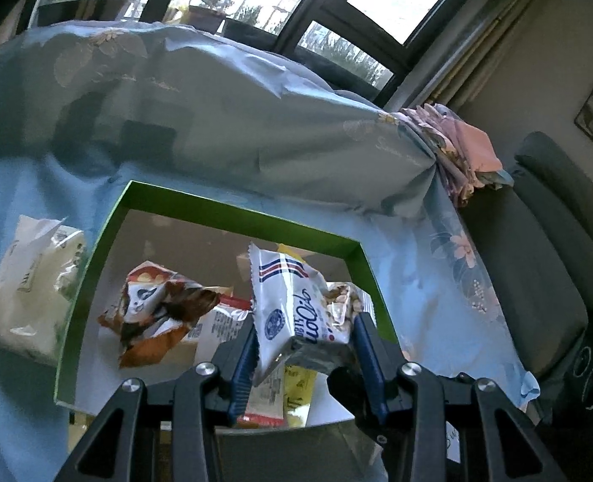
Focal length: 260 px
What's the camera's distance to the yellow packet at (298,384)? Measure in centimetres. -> 20
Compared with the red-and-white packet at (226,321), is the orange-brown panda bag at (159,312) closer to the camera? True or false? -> true
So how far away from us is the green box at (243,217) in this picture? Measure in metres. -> 0.26
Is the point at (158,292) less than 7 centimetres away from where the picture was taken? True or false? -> false
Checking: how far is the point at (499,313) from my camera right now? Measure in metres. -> 0.55
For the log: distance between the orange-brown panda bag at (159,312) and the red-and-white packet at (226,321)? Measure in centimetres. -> 6
